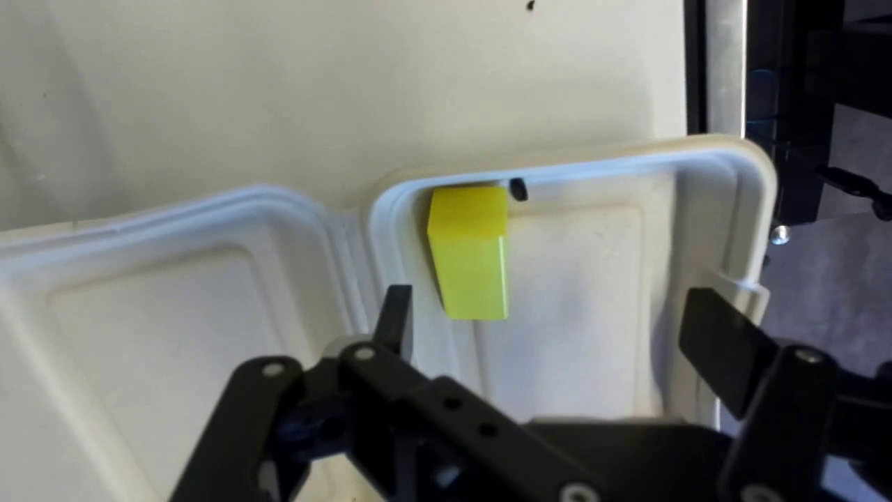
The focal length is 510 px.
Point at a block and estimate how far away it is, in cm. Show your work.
Location: (473, 254)
Edge pixels: (431, 253), (506, 252)
Size in the image = √((506 − 431)² + (253 − 252)²) = 75 px
True size ≈ 2.9 cm
Depth = focal length × true size / size in the image = 510 × 2.9 / 75 = 19.7 cm
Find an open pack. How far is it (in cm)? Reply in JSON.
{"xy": [578, 278], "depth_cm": 22.6}
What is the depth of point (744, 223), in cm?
18.1
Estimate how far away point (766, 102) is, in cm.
99.7
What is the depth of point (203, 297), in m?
0.224
